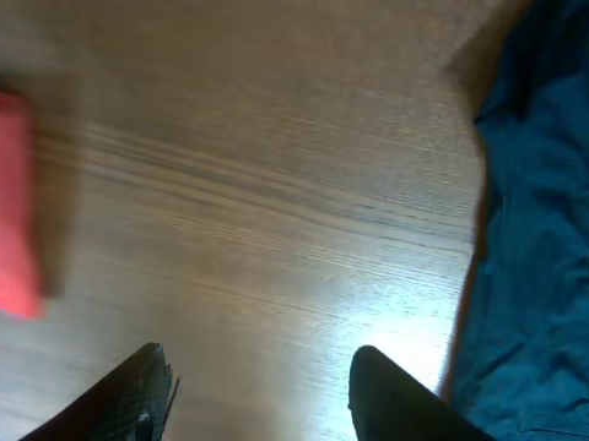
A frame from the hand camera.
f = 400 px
Compared with the jaws, is the navy garment at (568, 208) on the left or the right? Tell me briefly.
=> Should be right.
How far in the gripper's pointing direction does the navy garment at (568, 208) lie beyond the fingertips? Tell me briefly.
=> Still 0.161 m.
